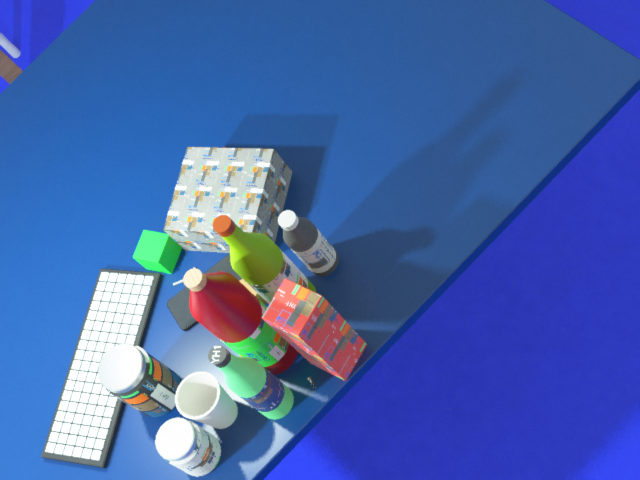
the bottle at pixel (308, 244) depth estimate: 1.9 m
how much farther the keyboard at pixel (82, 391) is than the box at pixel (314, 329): 0.3 m
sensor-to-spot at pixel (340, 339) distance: 1.9 m
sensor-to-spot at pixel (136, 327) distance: 2.1 m
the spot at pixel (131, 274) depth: 2.1 m
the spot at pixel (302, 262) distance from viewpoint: 2.0 m
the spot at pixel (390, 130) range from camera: 2.1 m
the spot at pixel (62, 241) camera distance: 2.3 m
